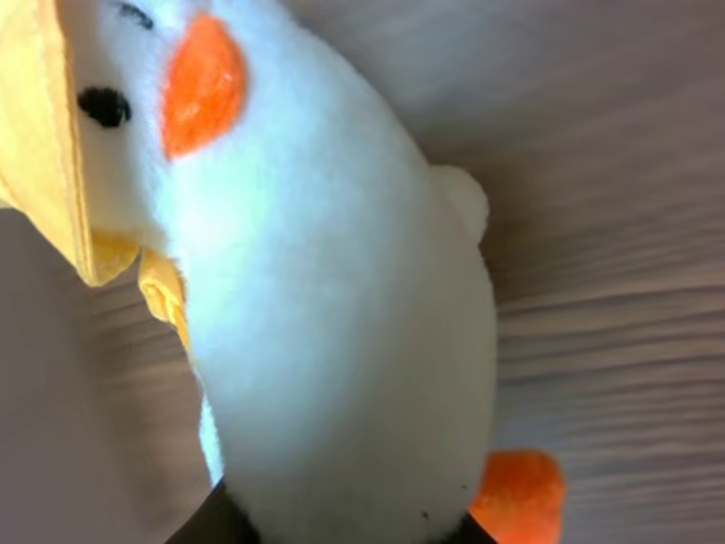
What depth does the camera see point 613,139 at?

Close to 0.174 metres.

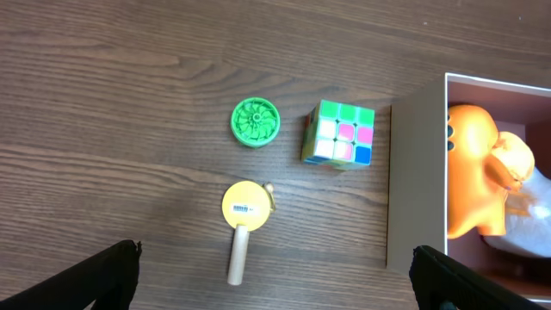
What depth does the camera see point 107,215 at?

Close to 0.278 metres.

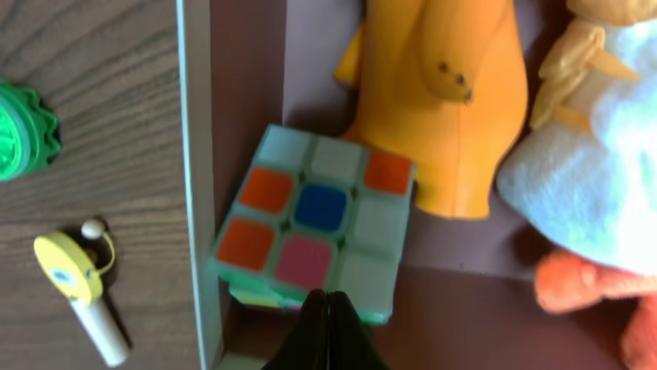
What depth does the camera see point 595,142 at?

Close to 0.107 metres.

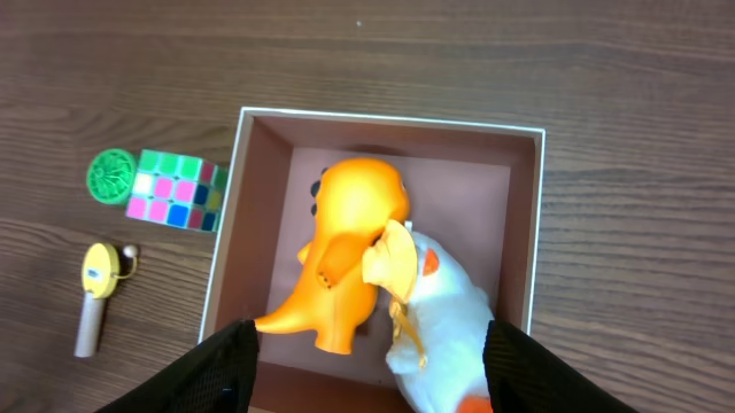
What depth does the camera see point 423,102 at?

Close to 0.321 metres.

